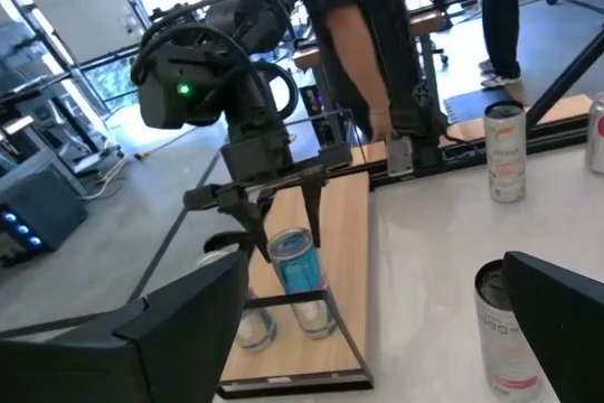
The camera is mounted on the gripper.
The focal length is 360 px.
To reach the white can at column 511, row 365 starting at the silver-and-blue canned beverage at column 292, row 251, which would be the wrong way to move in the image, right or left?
left
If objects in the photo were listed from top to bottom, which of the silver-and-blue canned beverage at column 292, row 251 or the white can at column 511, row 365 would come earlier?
the silver-and-blue canned beverage
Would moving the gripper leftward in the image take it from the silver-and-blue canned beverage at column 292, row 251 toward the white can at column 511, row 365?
no
